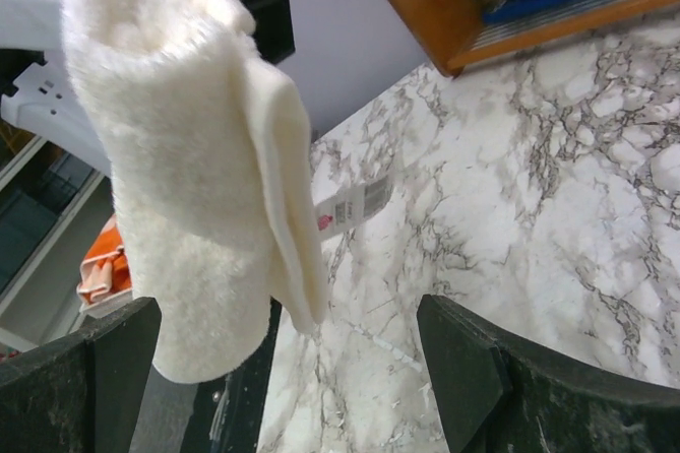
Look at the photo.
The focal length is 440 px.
(1) Give the along-axis distance from the fingertip plane to the towel seen at <197, 114>. Give it in meters.
Solution: Something like 0.019 m.
(2) Tell me if the towel seen at <197, 114> is further right than the fingers. Yes or no?
Solution: No.
